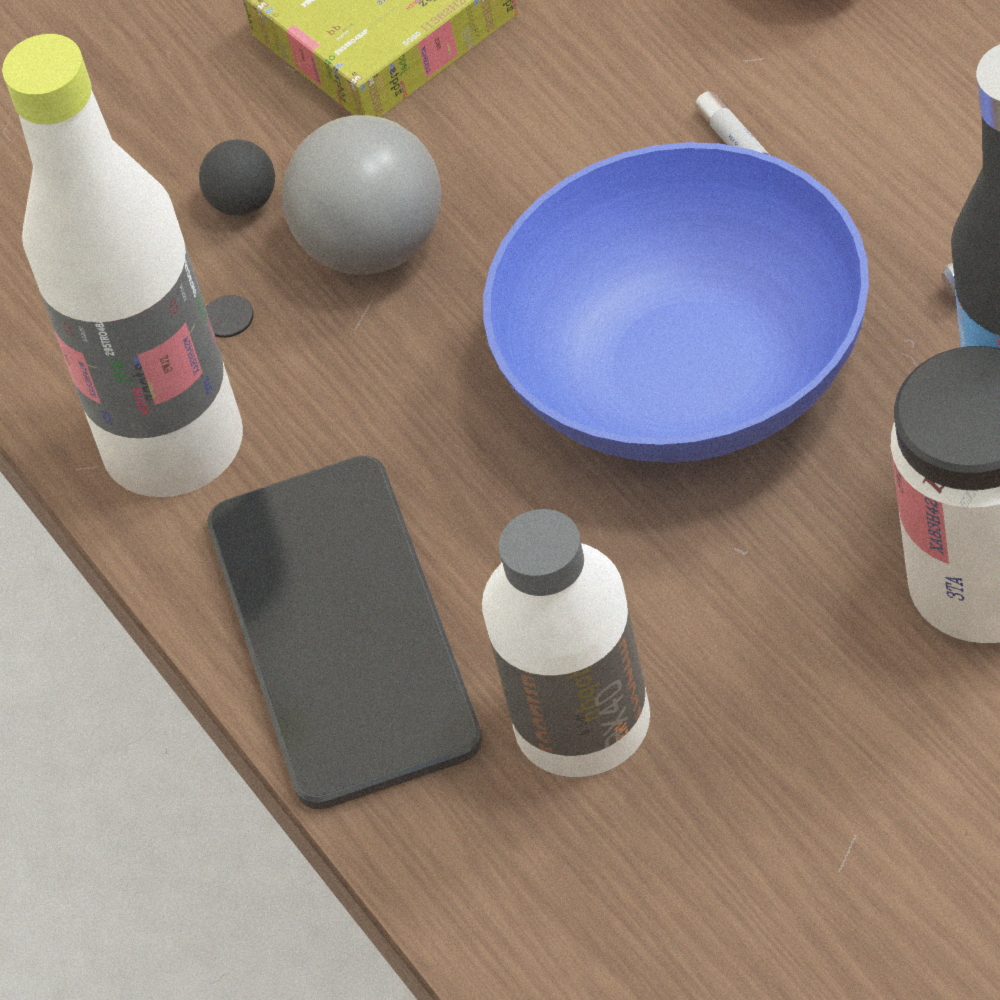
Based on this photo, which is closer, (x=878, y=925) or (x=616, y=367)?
(x=878, y=925)

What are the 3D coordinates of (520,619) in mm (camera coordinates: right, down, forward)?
(8, 44, 1579)

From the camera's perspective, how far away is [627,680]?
1.62 meters

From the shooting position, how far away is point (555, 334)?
5.776 feet

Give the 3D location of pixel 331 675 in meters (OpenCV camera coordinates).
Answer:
(-0.066, 0.069, 1.682)

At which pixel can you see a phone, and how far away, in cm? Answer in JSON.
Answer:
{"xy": [343, 632], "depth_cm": 169.3}

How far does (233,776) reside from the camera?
7.996ft

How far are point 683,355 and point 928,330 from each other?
0.330 feet

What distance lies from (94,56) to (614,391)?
31.9 centimetres

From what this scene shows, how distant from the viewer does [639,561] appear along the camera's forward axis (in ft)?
5.59

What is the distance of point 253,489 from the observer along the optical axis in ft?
5.75

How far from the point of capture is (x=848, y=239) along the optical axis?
5.666 ft

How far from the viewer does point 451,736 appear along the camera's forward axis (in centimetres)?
165.6

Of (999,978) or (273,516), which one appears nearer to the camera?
(999,978)

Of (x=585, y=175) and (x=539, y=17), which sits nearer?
(x=585, y=175)

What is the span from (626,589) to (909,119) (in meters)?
0.26

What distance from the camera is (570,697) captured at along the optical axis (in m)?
1.60

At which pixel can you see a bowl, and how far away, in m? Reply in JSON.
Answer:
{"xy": [677, 300], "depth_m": 1.774}

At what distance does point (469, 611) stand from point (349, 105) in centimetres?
27.6
